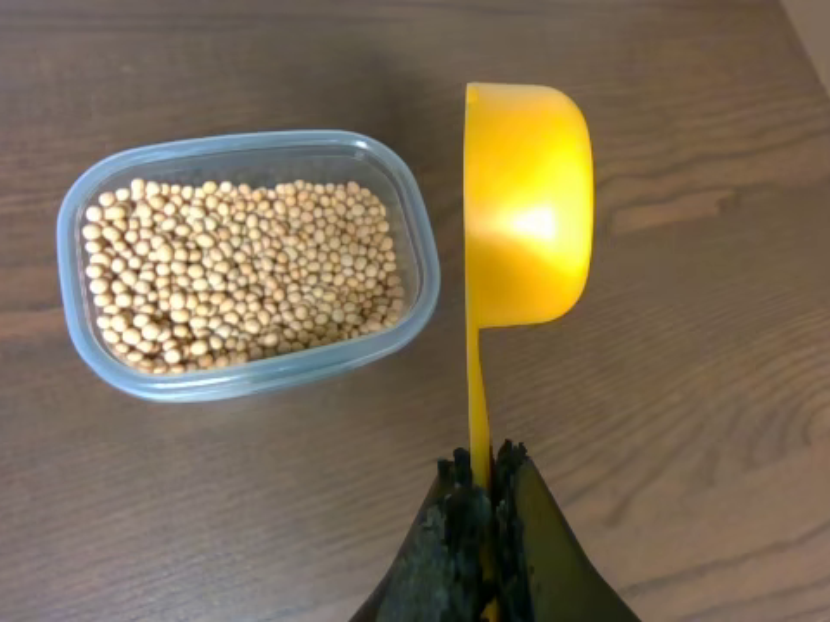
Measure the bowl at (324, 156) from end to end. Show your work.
Real span ≈ 15.8 cm
Opposite edges: (61, 289), (430, 237)
Span in pixels = √((430 − 61)² + (289 − 237)²) = 373 px
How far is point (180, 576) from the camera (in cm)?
26.9
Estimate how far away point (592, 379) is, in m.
0.36
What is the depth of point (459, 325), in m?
0.35
